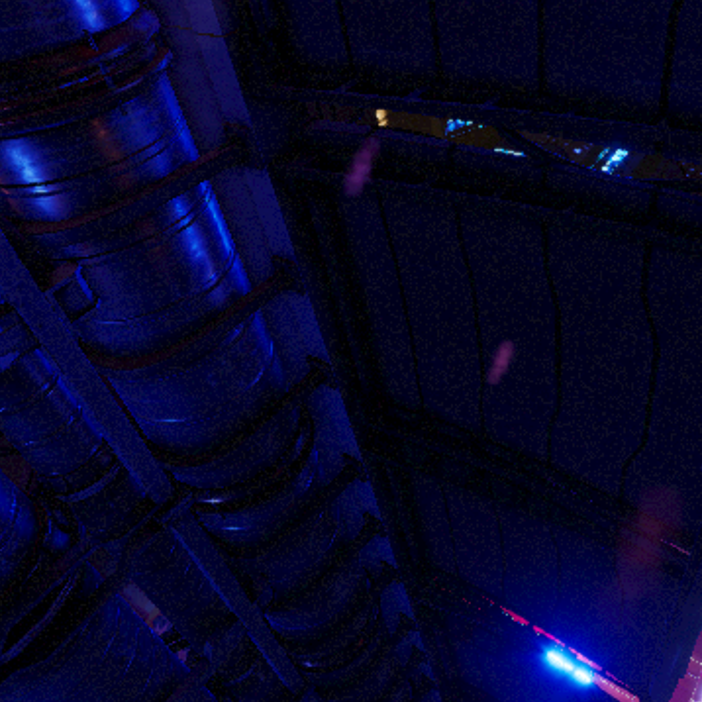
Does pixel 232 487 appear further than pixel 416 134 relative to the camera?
Yes

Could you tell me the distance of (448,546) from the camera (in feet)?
33.9

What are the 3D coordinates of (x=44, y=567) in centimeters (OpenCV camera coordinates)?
(-263, 185, 624)

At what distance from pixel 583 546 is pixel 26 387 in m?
6.31

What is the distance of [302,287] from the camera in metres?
6.80

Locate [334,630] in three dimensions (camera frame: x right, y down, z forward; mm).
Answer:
(-168, 4422, 10841)

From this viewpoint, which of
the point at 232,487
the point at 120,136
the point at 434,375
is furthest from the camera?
the point at 232,487

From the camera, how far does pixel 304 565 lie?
31.0 ft

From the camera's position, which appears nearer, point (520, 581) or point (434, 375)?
point (434, 375)

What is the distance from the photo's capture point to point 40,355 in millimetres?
6313

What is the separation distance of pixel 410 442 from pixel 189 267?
4.01 metres

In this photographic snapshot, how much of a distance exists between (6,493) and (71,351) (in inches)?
63.3

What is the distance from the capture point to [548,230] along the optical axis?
483 centimetres

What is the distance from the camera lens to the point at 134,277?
5.78m

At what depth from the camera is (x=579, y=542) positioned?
772 cm

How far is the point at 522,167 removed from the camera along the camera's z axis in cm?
458

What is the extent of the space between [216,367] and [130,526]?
1.63m

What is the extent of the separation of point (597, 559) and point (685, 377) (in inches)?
147

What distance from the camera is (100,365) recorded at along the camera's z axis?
6262 mm

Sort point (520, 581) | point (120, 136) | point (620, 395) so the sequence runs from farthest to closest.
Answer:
point (520, 581)
point (620, 395)
point (120, 136)

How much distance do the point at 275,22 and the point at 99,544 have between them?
15.7ft

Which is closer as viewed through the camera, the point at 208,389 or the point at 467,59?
the point at 467,59

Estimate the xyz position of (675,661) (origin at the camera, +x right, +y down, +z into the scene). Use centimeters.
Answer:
(127, 120, 244)
